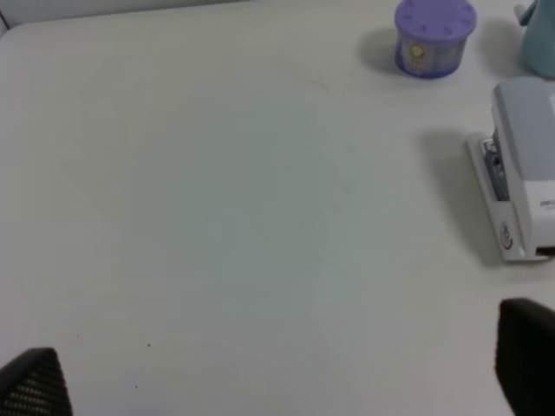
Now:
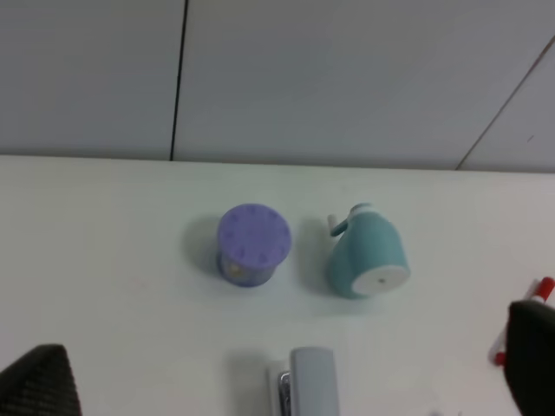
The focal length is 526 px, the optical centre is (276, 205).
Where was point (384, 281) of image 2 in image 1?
out of view
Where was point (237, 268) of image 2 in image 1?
[420, 48]
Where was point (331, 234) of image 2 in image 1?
[520, 23]
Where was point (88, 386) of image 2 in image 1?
[291, 162]
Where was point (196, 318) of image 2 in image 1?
[383, 109]
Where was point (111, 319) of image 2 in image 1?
[302, 115]
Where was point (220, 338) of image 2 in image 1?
[410, 122]
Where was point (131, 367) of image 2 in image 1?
[327, 147]
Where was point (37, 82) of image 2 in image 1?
out of view
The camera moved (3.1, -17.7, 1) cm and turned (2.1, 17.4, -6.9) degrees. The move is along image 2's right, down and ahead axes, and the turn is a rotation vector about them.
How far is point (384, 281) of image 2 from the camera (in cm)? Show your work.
In image 1: out of view, so can't triangulate
Estimated depth ≈ 51.7 cm
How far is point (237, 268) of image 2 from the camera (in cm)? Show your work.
In image 1: (420, 48)
Lens distortion: small
Without the rotation = (420, 48) rotated by (-2.1, -17.4, 6.9) degrees = (272, 83)
Parallax in y = 83 - 268 = -185 px
Pixels from centre = 83 - 205 = -122 px
Depth = (focal length × move down - pixels from centre × move ahead) / parallax = (526 × (-17.7) - (-122) × 1) / (-185) = (-9310.2 - (-122)) / (-185) = -9188.2 / (-185) = 49.7 cm
